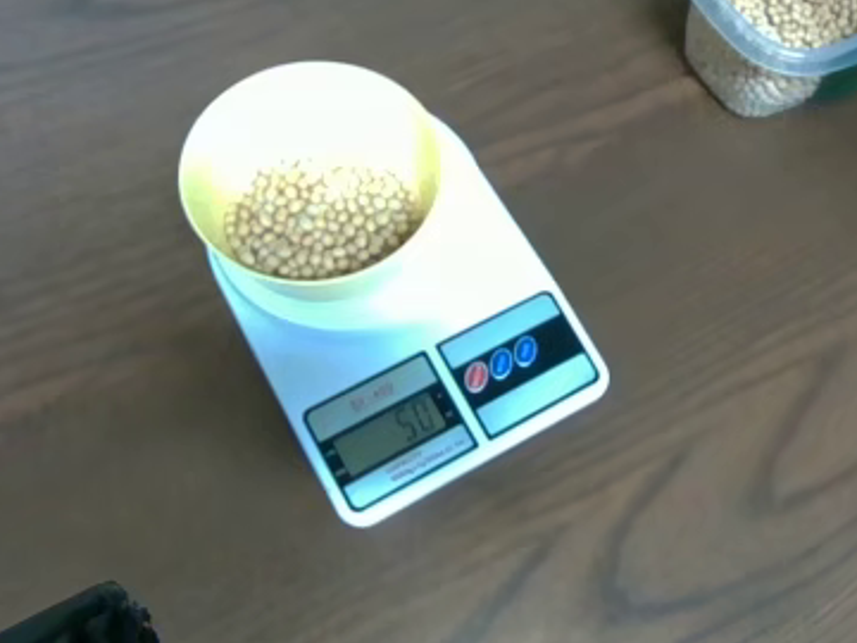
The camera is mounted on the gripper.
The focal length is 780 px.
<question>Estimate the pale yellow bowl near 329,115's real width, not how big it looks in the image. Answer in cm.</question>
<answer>11.6 cm</answer>
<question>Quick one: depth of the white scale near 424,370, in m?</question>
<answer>0.381 m</answer>
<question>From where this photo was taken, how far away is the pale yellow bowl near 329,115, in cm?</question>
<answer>38.3 cm</answer>
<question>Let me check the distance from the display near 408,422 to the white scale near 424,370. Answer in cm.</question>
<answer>2.7 cm</answer>
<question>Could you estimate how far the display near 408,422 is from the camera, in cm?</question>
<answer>37.3 cm</answer>
